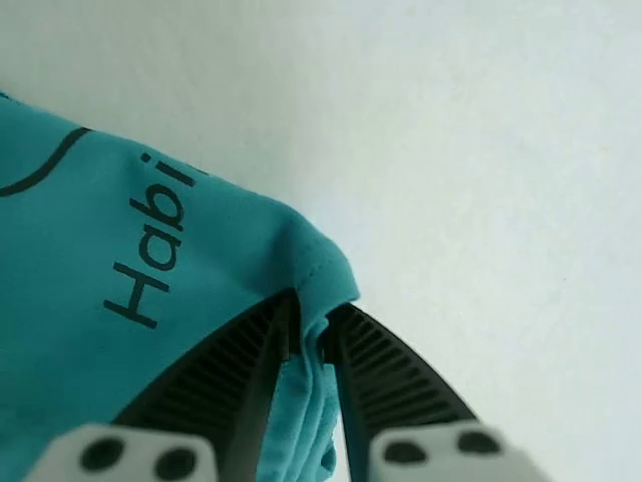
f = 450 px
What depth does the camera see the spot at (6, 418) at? The depth is 0.144 m.
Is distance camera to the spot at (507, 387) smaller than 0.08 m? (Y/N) N.
